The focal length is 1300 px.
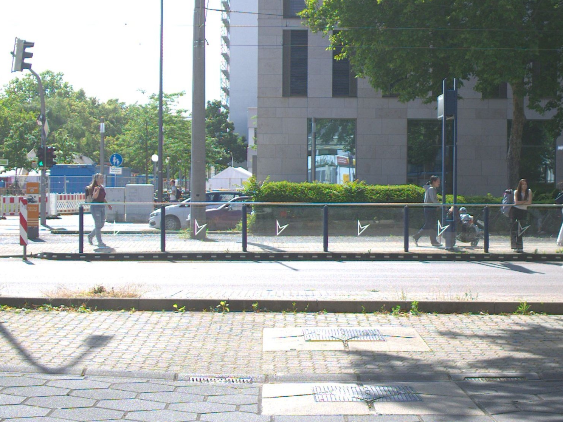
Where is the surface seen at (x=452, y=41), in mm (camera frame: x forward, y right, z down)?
(51183, 6761, -6673)

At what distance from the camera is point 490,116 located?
6475 cm

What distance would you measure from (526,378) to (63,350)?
13.7 ft

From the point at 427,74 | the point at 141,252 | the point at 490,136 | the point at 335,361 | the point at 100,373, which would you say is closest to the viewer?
the point at 100,373

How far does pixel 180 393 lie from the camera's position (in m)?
9.98

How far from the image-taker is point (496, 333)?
13.3 metres

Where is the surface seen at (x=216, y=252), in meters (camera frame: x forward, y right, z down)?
(28.15, -1.42, 0.91)

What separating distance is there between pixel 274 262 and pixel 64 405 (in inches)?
735

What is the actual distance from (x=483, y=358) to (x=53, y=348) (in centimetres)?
393

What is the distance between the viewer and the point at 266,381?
10658 mm

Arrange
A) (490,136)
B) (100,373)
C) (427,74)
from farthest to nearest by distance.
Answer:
1. (490,136)
2. (427,74)
3. (100,373)

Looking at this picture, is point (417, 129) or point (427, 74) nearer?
point (427, 74)

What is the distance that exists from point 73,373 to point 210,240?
76.3ft

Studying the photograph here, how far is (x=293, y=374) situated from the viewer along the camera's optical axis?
1095cm

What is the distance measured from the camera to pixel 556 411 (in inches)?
366

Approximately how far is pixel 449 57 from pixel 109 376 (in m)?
45.5

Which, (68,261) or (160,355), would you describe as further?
(68,261)

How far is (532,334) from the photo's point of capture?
43.0 feet

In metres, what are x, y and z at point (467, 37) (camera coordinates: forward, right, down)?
(51.90, 7.47, -6.93)

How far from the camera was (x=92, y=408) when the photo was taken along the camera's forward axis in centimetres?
916

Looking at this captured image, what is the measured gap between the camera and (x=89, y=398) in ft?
31.3

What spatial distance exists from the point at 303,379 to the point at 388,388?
765 millimetres

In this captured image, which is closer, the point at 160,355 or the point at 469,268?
the point at 160,355
